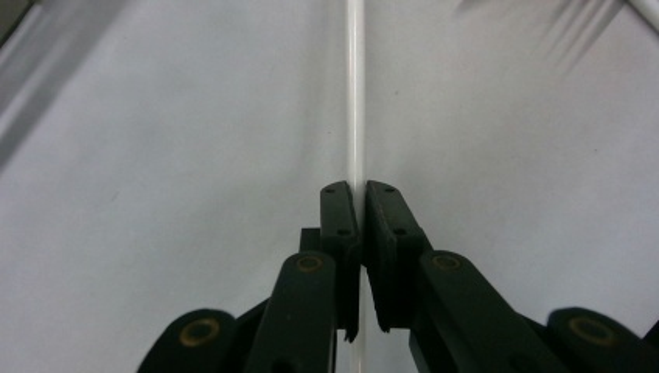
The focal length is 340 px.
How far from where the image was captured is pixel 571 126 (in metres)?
0.13

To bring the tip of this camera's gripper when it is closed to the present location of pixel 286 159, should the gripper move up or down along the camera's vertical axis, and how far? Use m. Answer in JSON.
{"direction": "up", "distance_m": 0.018}

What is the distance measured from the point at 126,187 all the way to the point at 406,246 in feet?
0.37

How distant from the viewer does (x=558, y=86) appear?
0.429ft

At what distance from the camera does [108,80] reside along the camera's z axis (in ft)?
0.41

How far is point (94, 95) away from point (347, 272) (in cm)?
12.0

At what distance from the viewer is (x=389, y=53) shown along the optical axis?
0.13 m

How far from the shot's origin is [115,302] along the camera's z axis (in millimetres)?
130

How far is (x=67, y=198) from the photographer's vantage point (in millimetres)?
127

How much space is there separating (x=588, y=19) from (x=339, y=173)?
11.3 centimetres

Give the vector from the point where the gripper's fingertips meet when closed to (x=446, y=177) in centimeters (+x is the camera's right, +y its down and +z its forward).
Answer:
(3.6, -1.1, 1.8)

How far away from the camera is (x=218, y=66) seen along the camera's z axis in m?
0.13

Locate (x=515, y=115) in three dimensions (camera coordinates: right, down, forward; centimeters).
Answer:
(7.3, -2.8, 13.1)

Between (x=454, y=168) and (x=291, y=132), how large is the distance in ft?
0.21

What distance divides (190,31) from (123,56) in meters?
0.03

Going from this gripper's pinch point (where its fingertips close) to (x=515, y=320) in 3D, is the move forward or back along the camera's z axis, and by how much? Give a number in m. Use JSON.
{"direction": "back", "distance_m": 0.067}

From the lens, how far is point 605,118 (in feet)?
0.43

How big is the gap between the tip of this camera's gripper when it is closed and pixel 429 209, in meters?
0.04

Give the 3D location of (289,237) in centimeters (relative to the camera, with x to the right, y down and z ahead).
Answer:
(-1.5, 1.9, 13.1)

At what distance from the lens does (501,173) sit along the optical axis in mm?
132

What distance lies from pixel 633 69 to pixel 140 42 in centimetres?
18.9

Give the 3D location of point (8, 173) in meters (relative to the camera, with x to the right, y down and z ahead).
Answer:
(-0.120, -0.005, 0.125)
